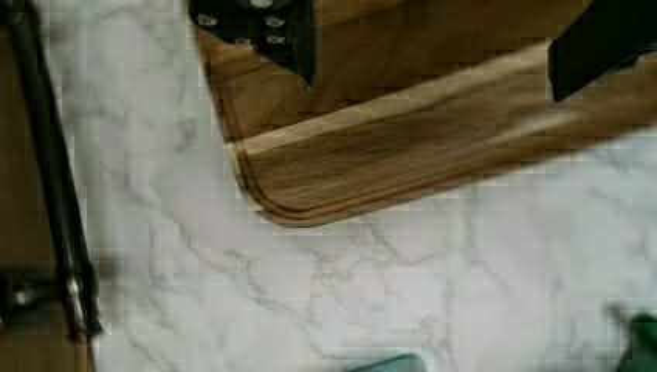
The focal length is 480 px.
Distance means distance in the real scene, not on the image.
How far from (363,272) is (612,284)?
199mm

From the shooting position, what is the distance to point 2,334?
0.327 m

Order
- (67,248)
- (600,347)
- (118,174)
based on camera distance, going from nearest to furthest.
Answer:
(67,248)
(600,347)
(118,174)

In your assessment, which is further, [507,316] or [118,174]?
[118,174]

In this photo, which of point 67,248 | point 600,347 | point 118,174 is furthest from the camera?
point 118,174

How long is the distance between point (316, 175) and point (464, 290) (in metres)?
0.153

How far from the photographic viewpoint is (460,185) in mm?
394

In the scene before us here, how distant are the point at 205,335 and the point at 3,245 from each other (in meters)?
0.167

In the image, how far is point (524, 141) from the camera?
388 millimetres

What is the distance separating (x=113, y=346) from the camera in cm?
41.5

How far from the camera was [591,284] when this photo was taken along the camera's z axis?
1.264ft

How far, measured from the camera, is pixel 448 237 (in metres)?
0.397

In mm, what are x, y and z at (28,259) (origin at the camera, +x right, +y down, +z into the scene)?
(-238, 61, 371)

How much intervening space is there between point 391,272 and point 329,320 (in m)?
0.066

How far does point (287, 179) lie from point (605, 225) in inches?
10.29

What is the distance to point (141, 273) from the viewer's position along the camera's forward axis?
420 mm

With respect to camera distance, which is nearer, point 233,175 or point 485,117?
point 485,117

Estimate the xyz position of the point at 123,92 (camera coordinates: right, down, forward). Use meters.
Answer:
(-0.194, -0.081, 0.438)

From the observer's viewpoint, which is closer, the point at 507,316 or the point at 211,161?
the point at 507,316

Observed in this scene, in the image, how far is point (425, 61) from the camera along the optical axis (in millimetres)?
399

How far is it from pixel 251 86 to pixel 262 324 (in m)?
0.204

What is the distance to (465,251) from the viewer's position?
39.5 centimetres

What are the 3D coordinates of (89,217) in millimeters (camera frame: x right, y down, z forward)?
(-221, 33, 430)
